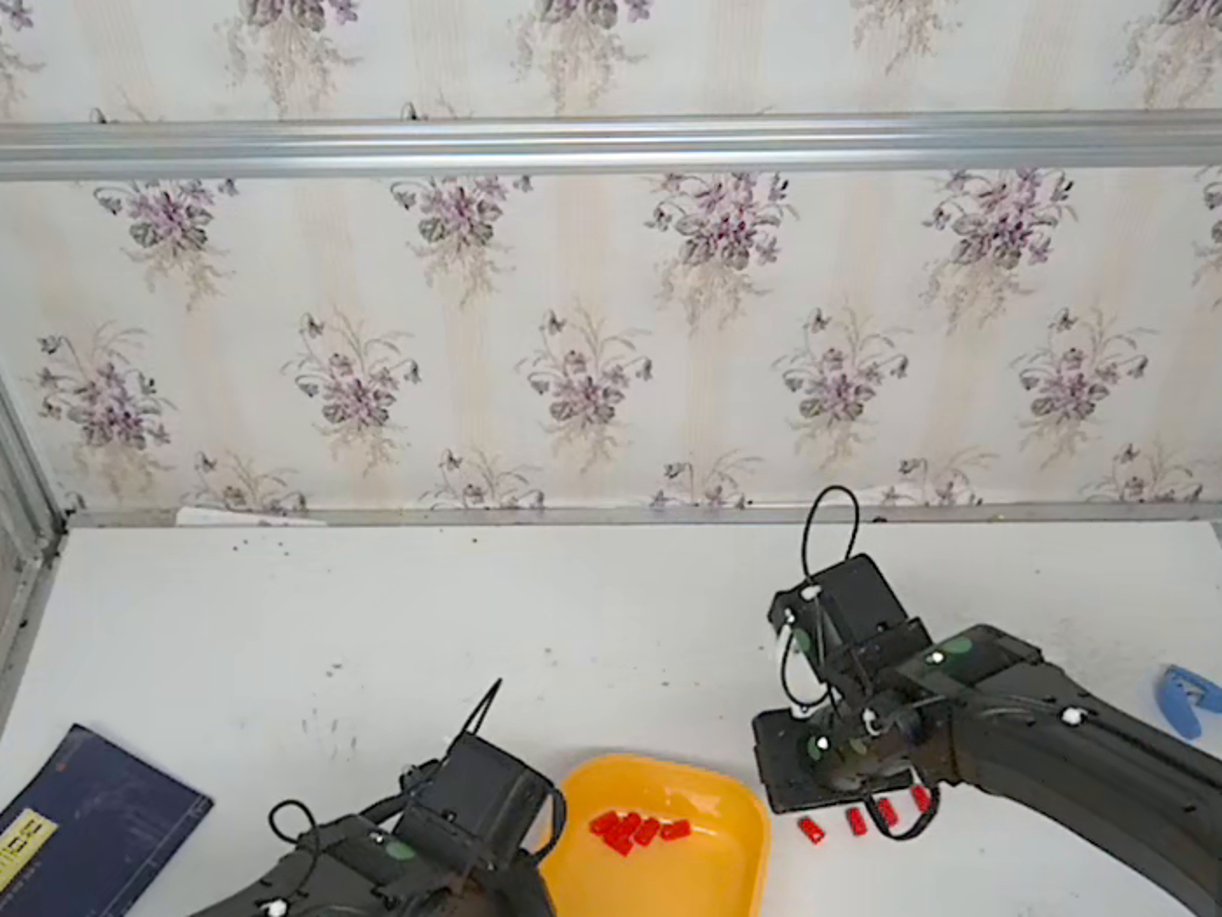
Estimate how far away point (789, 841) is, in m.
0.996
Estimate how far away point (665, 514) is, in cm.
127.2
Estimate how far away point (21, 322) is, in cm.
109.2
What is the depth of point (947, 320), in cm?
112.1
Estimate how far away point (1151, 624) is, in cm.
115.5
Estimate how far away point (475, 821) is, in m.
0.696
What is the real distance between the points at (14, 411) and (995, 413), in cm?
90.4
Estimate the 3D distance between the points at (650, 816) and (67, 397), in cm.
65.1
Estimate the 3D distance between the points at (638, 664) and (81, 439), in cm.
56.5
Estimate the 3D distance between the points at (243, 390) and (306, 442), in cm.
7.3
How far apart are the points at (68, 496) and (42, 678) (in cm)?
21.3
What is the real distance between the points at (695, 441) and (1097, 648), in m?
0.410
